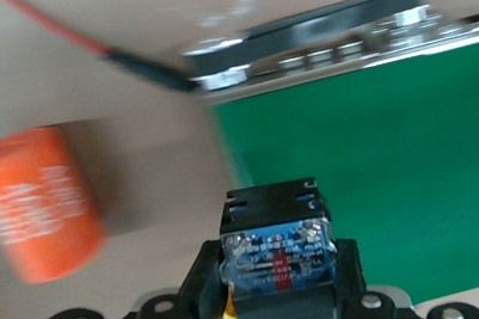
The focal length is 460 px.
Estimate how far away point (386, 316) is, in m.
0.111
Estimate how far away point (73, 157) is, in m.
0.292
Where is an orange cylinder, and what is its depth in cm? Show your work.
Pixel: (23, 178)
Edge pixels: (4, 139), (67, 273)
Size in the image = sqrt((67 - 4)^2 + (273 - 139)^2) = 148 px
True size: about 8.7 cm
Depth = focal length * true size / size in the image = 460 * 8.7 / 148 = 27.0 cm
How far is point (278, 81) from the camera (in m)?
0.218
